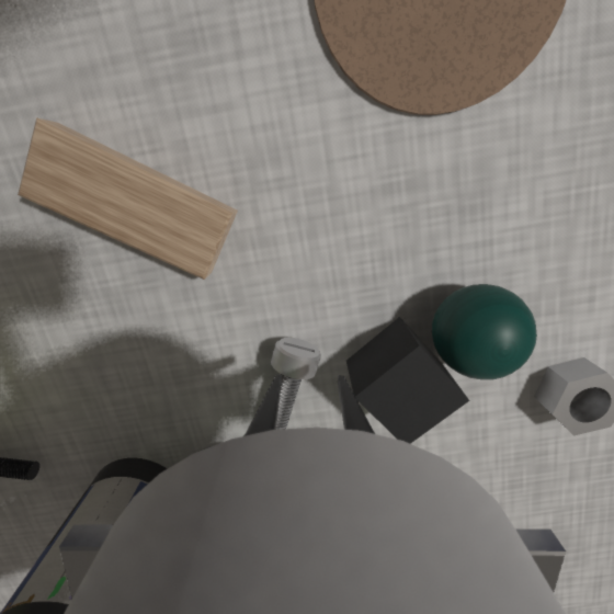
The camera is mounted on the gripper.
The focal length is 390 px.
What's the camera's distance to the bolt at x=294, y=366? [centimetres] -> Approximately 17.8 centimeters
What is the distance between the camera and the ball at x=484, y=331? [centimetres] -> Approximately 15.5 centimeters
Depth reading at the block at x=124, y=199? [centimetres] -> Approximately 16.1 centimeters
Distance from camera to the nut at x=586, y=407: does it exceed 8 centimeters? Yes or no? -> Yes
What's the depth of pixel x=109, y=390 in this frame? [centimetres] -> Approximately 20.8 centimeters
